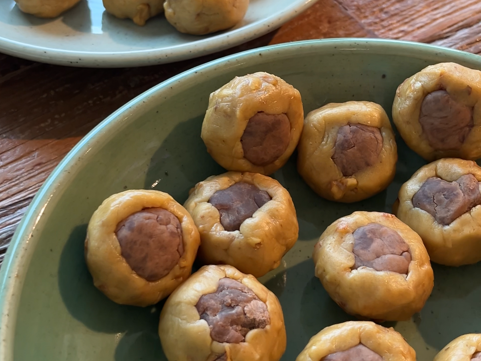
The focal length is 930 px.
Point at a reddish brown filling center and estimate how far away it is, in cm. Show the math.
Location: (150, 242)
Endpoints: (145, 208), (157, 280)
Span in pixels = √((157 - 145)² + (280 - 208)²) = 73 px
True span ≈ 2.4 cm
Depth = focal length × true span / span in pixels = 930 × 2.4 / 73 = 30.6 cm
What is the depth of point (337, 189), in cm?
34.2
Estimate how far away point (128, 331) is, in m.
0.312
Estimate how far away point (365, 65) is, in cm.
36.6
